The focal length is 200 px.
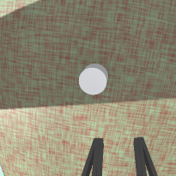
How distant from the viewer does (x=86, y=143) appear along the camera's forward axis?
0.749 ft

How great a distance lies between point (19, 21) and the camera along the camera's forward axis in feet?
0.640

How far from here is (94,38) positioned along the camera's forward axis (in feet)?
0.621

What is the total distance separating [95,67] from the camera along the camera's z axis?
18.1cm

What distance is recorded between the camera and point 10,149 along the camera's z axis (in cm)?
25.2

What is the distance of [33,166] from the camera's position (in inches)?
10.05
